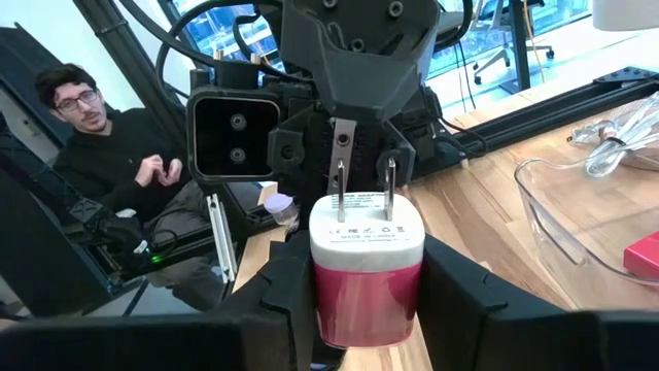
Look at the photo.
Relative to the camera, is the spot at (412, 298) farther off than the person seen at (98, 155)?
no
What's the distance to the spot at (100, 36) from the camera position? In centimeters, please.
The camera is 44.2 centimeters from the spot at (100, 36).
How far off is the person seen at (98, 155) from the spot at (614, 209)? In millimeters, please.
1612 millimeters or so.
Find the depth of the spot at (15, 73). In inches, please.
Close to 70.4 inches.
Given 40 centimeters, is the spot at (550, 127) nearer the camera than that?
no
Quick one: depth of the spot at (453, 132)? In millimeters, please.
It's roughly 668 millimeters from the lens.
